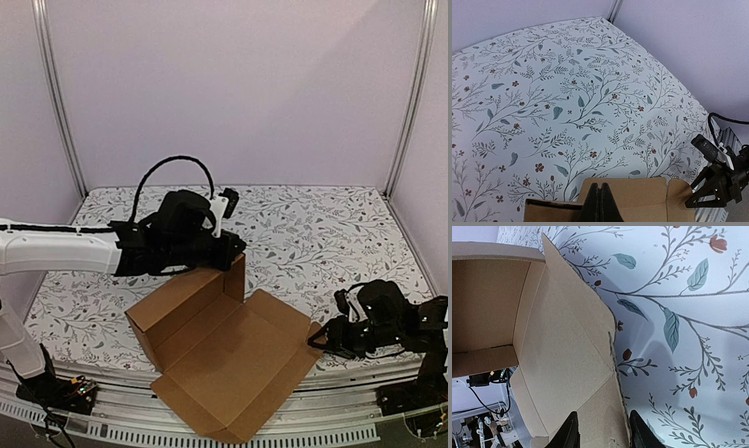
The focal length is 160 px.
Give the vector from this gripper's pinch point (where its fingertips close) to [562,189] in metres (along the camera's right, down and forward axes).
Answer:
(-0.063, 0.087, 0.150)

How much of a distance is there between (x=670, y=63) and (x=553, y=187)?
0.62 m

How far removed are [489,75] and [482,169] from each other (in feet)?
0.73

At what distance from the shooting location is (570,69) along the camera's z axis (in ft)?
1.33

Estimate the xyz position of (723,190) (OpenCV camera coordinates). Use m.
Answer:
(0.218, 0.144, 0.193)

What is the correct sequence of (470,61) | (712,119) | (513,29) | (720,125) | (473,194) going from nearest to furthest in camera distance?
1. (473,194)
2. (470,61)
3. (513,29)
4. (712,119)
5. (720,125)

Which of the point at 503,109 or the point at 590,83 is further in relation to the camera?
the point at 590,83

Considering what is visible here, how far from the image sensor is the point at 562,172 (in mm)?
260

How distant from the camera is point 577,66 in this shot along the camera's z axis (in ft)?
1.37

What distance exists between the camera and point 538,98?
1.076 ft

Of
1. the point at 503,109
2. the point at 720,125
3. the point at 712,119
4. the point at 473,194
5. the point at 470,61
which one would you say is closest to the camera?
the point at 473,194

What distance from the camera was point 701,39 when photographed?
458 mm

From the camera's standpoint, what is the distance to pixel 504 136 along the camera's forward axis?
260 millimetres

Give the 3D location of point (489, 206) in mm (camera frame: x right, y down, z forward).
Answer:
(-183, 164, 184)

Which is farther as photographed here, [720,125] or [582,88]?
[720,125]

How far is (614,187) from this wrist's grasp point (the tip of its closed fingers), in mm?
173

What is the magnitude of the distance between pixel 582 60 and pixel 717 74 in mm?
491

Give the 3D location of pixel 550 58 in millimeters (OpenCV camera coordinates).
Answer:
(-132, -139, 407)

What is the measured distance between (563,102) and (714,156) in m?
0.32

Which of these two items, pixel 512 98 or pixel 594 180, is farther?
pixel 512 98

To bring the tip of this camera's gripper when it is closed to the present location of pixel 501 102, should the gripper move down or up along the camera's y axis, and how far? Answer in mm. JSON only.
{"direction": "up", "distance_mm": 66}

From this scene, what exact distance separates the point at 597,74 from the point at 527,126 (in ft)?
0.75

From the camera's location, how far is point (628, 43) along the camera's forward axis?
22.71 inches

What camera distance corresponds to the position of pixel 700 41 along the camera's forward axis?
467mm

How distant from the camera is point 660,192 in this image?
25.7 cm

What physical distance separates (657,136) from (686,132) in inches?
4.48

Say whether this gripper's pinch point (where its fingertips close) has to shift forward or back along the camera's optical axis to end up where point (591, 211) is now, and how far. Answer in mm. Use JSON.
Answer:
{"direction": "back", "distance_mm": 30}
